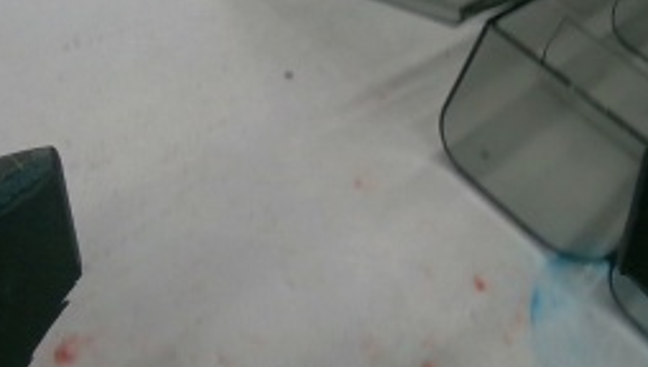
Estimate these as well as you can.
depth check: the surface at 261,141 vs the surface at 394,36, which is farther The surface at 394,36
From the camera, how far is the surface at 623,335? (in mm) 144 mm
Estimate how far from the lens the surface at 200,228 is. (in mm) 135 mm
What distance is the surface at 463,62 from the camera at? (in mm) 200 mm
The surface at 470,263 is how far from the surface at 394,36? (in mm) 92 mm
Estimate the distance between the camera and the surface at 470,263. (in mm) 147 mm
More than 100 mm between the camera and the surface at 225,77? (yes/no) Yes
